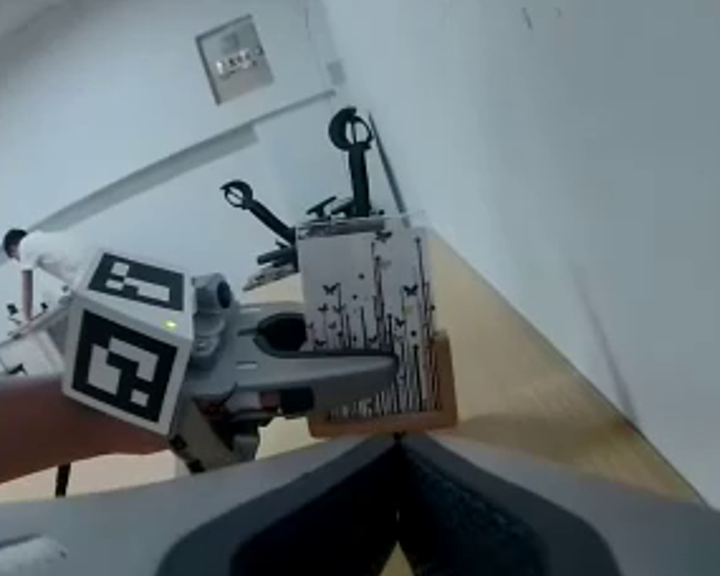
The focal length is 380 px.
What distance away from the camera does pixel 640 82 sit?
10.7cm

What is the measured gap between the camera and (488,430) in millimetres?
282

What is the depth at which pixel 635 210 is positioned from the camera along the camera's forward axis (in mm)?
143

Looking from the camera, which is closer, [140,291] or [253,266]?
[140,291]

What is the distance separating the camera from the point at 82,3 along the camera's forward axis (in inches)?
85.64

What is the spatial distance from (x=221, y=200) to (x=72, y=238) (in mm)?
1103

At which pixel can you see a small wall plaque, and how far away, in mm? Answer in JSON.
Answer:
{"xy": [231, 59], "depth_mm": 2423}

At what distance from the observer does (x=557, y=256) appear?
9.71 inches

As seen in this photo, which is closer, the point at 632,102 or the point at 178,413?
the point at 632,102

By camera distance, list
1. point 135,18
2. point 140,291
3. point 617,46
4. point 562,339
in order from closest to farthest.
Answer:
point 617,46, point 140,291, point 562,339, point 135,18

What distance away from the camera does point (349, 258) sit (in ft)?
0.741

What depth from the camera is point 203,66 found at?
2.434 meters

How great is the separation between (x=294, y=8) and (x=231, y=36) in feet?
1.619

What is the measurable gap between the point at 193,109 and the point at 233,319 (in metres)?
2.881

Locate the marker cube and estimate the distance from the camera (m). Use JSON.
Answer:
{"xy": [132, 349], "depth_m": 0.176}

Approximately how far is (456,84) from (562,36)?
0.634 feet

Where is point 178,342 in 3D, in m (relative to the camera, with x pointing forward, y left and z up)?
(0.177, 0.086, -0.027)

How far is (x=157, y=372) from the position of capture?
0.593 ft

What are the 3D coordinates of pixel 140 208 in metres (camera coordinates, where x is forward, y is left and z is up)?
(2.858, 1.769, 0.601)
